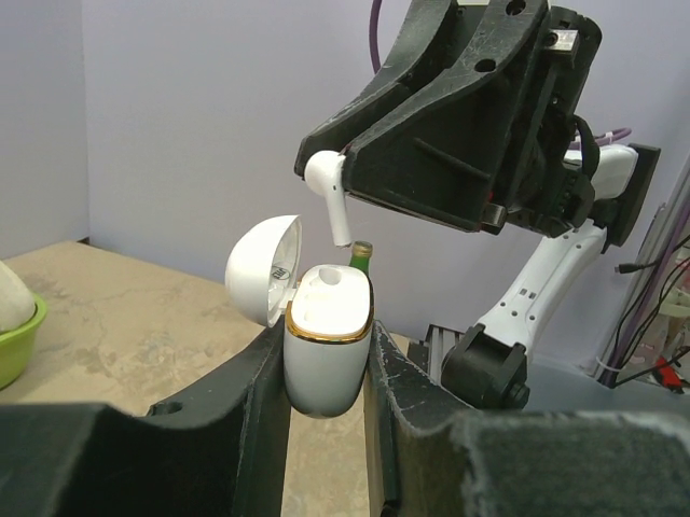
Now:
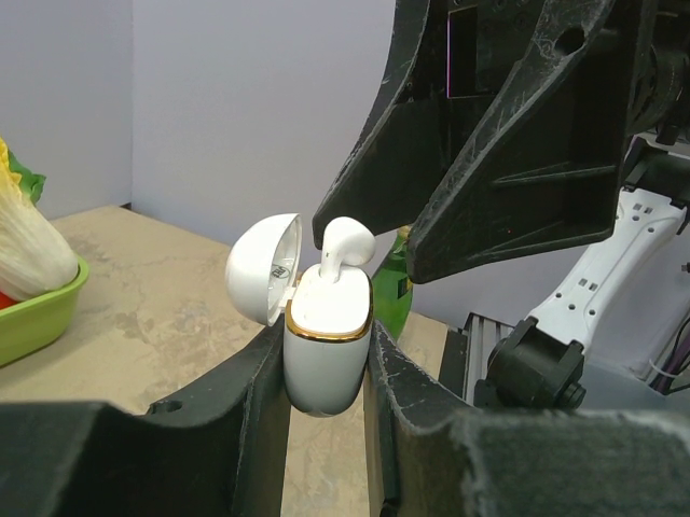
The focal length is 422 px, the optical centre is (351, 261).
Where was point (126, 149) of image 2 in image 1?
[82, 184]
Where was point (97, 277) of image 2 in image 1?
[56, 314]
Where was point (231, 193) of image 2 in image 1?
[191, 223]
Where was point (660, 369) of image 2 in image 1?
[605, 365]
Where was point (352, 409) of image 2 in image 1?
[317, 426]
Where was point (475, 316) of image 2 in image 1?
[435, 327]
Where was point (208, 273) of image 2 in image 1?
[171, 303]
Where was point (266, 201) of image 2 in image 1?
[226, 229]
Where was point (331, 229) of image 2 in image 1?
moved
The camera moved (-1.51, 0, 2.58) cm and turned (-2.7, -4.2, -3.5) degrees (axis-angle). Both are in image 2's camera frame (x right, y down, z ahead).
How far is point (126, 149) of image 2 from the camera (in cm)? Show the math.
Same point in image 1: (82, 184)
Lens distortion: small
Without the rotation = (82, 184) rotated by (2.7, 4.2, 3.5) degrees = (127, 152)
Shift in y = 152 - 149 = 3 px, too small to triangulate
Depth by eye ~ 84.0 cm
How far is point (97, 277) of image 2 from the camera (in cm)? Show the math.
Same point in image 1: (56, 314)
Lens distortion: small
Without the rotation = (56, 314) rotated by (2.7, 4.2, 3.5) degrees = (99, 276)
Shift in x = 99 - 97 = 2 px, too small to triangulate
Depth by eye ~ 60.3 cm
